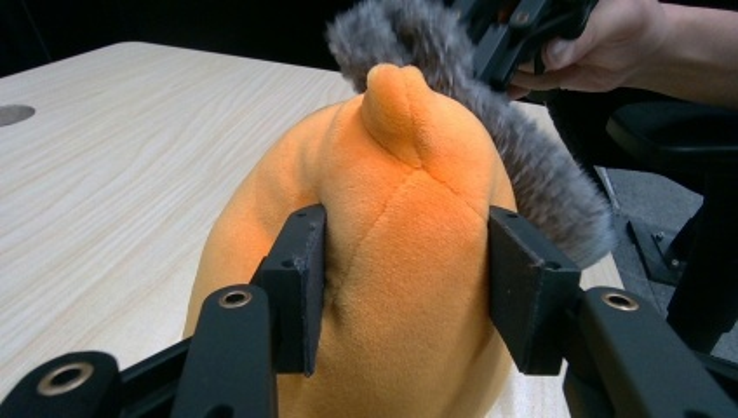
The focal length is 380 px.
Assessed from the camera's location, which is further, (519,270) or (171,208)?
(171,208)

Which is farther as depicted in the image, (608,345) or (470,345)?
(470,345)

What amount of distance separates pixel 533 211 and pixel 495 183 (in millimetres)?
59

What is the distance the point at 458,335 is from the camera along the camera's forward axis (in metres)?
0.084

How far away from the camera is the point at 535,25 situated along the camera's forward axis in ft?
0.515

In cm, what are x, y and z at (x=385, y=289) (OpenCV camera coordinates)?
(0.4, 1.8, 8.3)

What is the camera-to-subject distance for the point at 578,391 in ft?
0.205

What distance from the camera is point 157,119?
35.7 cm

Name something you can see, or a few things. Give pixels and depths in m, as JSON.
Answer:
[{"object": "orange plush toy", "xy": [392, 260], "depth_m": 0.083}]

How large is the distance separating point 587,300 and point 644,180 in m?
1.976

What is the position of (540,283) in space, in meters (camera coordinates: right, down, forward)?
(0.031, 0.013, 0.067)

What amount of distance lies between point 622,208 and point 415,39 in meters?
1.646

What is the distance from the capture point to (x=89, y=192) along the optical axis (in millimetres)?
264

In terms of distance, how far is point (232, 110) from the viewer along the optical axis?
0.381 metres

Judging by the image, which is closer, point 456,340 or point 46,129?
point 456,340

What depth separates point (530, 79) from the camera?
224mm

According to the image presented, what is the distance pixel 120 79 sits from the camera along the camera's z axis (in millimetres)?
428

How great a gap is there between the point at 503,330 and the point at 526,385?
11.8 cm
